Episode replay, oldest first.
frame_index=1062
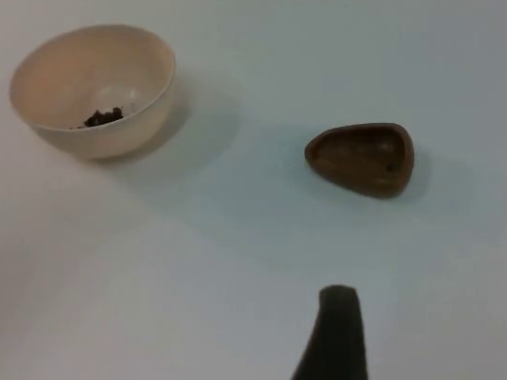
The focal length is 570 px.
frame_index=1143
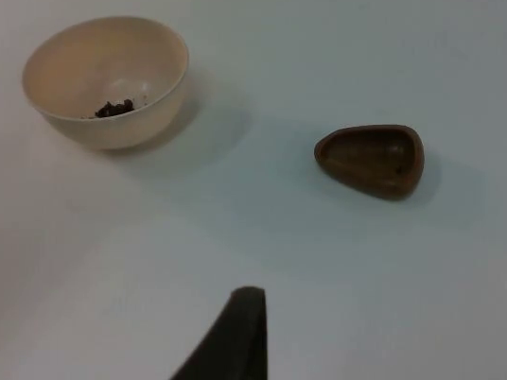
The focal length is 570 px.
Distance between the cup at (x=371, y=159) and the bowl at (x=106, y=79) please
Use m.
My estimate is 0.276 m.
